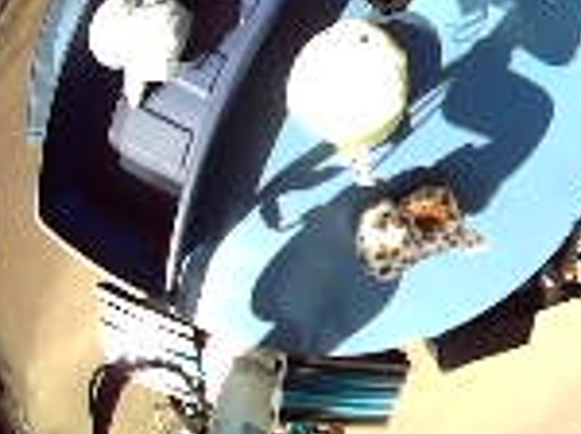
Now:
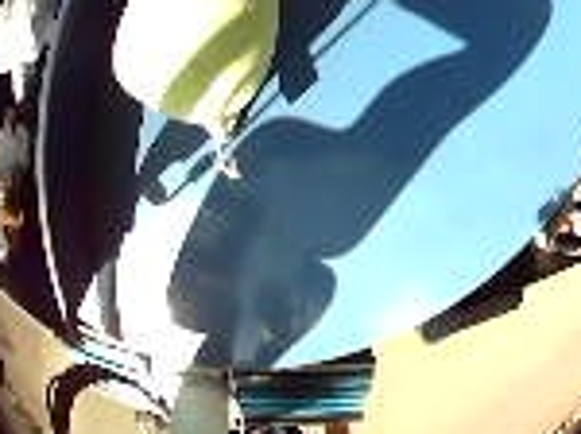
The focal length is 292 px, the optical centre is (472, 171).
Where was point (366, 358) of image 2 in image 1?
[398, 359]
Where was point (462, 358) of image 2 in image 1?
[465, 406]
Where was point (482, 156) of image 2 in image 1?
[510, 193]
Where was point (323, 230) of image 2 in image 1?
hidden
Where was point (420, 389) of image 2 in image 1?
out of view
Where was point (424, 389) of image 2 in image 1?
out of view
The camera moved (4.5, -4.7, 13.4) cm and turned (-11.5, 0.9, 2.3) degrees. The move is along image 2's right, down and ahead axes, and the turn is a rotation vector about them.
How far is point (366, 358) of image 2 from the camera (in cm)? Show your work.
Same point in image 1: (398, 359)
Lens distortion: too large to triangulate
Depth by eye ≈ 42.0 cm
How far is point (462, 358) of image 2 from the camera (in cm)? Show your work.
Same point in image 1: (465, 406)
Lens distortion: too large to triangulate
Depth by eye ≈ 174.5 cm
